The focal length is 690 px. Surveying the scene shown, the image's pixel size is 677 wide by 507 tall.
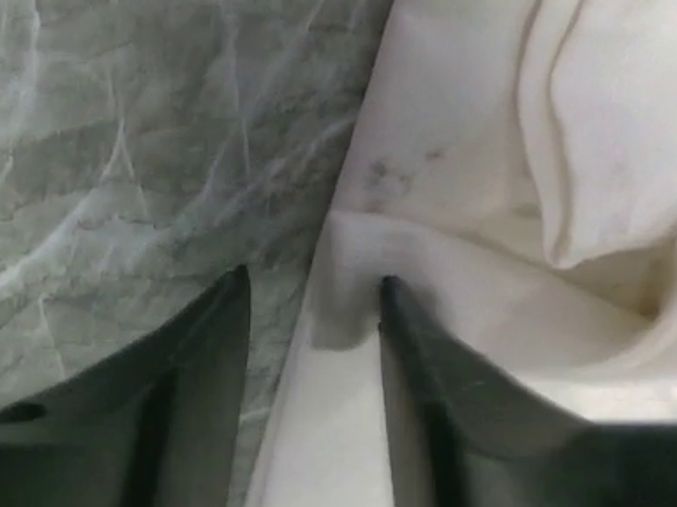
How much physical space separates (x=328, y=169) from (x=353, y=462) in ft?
0.310

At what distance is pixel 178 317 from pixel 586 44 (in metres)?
0.098

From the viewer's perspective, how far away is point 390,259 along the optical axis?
16.0 centimetres

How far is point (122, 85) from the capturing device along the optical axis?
0.418 ft

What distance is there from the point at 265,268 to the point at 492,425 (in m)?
0.097

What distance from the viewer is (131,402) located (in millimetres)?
81

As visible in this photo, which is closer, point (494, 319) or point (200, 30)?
point (200, 30)

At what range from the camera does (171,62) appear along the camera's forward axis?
0.418ft

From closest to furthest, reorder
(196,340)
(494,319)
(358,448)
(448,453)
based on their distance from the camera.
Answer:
(448,453) → (196,340) → (494,319) → (358,448)

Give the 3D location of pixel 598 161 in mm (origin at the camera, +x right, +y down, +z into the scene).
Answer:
(58, -21, 153)

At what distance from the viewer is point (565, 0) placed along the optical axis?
0.133m

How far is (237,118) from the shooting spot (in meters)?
0.138

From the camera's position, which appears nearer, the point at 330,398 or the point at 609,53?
the point at 609,53

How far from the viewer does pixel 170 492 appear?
0.286 feet

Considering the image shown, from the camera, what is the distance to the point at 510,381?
91 mm

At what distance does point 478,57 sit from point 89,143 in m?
0.079

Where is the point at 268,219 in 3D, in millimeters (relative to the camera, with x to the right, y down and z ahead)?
(-16, -8, 155)

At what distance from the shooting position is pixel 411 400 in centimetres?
8.9

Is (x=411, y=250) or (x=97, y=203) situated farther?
(x=411, y=250)

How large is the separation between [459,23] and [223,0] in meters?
0.046

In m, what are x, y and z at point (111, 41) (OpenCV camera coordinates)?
(-0.041, -0.038, 0.122)

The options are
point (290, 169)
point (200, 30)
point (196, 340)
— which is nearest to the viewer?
point (196, 340)

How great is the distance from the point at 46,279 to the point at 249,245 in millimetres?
44
